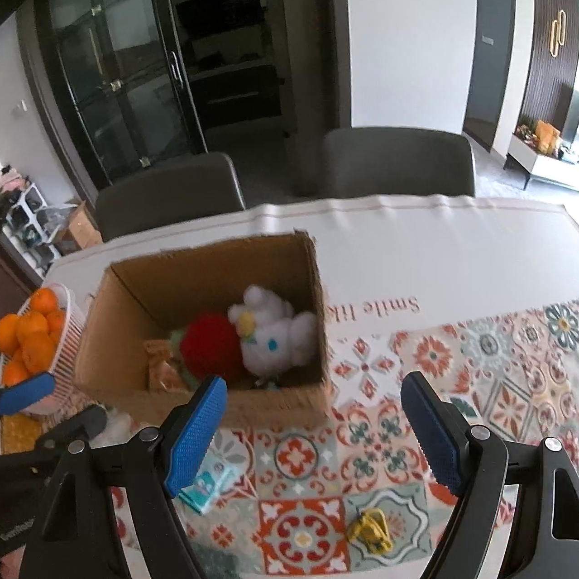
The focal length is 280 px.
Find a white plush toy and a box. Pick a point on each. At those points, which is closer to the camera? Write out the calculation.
White plush toy: at (279, 341), depth ≈ 26.6 cm
Box: at (146, 298), depth ≈ 30.1 cm
Compare the depths: 26.6 < 30.1
Closer: white plush toy
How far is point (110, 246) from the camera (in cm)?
51.6
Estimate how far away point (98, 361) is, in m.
0.216
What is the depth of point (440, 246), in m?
0.436
